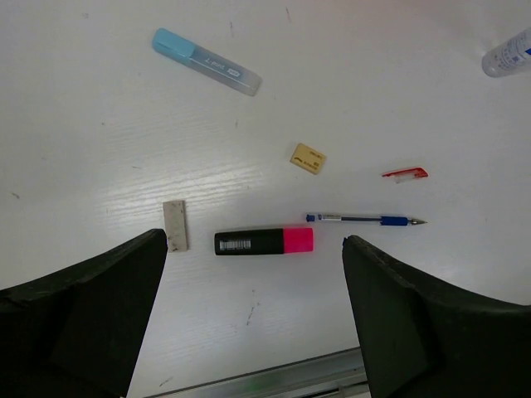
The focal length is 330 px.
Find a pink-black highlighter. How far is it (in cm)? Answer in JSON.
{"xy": [277, 240], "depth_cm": 34.4}
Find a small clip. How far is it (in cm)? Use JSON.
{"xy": [416, 173], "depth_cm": 36.7}
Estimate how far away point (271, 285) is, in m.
0.36
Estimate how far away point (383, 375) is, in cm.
9.6
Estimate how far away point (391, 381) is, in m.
0.09
